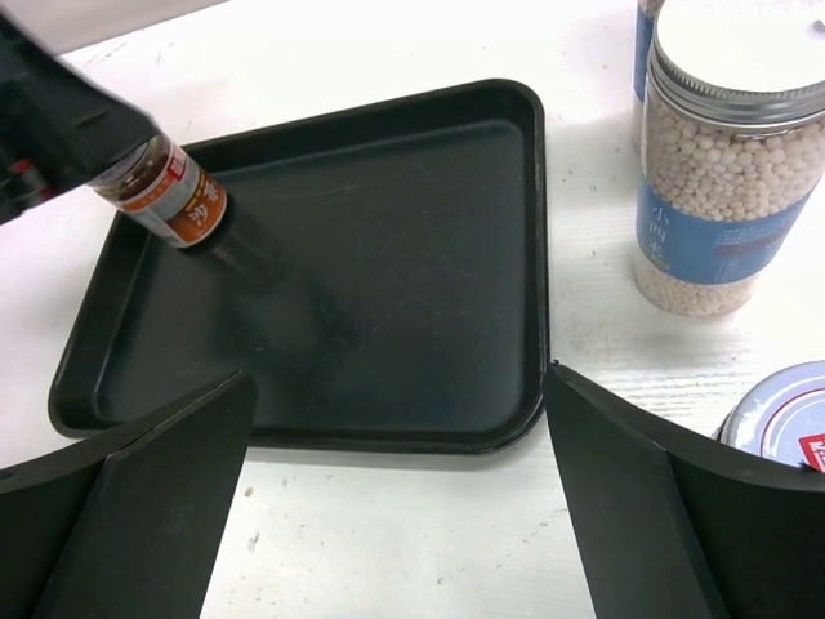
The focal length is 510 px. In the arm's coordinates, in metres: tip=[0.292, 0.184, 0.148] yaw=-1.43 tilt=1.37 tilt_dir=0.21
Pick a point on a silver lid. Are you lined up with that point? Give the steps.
Silver lid: at (740, 63)
Spot straight below the gripper: (486, 454)
Error right in the image ≈ 0.107 m
Error up in the image ≈ 0.068 m
Image right, in the arm's axes = (cos(yaw), sin(yaw)) = (cos(-1.43), sin(-1.43)) = (0.140, -0.990)
Image up, in the arm's axes = (-sin(yaw), cos(yaw)) = (0.990, 0.140)
Move = error right × image right + error up × image up = 0.107 × (0.140, -0.990) + 0.068 × (0.990, 0.140) = (0.082, -0.096) m
Target = tip + move = (0.292, 0.184) + (0.082, -0.096) = (0.374, 0.088) m
Length of the move = √(0.082² + (-0.096)²) = 0.126 m
Lined up (within 0.02 m)? 0.126 ≥ 0.02, so no
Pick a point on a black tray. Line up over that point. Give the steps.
Black tray: at (384, 312)
Spot straight below the gripper: (486, 454)
Error right in the image ≈ -0.059 m
Error up in the image ≈ 0.094 m
Image right, in the arm's axes = (cos(yaw), sin(yaw)) = (cos(-1.43), sin(-1.43)) = (0.140, -0.990)
Image up, in the arm's axes = (-sin(yaw), cos(yaw)) = (0.990, 0.140)
Move = error right × image right + error up × image up = -0.059 × (0.140, -0.990) + 0.094 × (0.990, 0.140) = (0.085, 0.072) m
Target = tip + move = (0.292, 0.184) + (0.085, 0.072) = (0.377, 0.256) m
Length of the move = √(0.085² + 0.072²) = 0.111 m
Lined up already (within 0.02 m)? 0.111 ≥ 0.02, so no
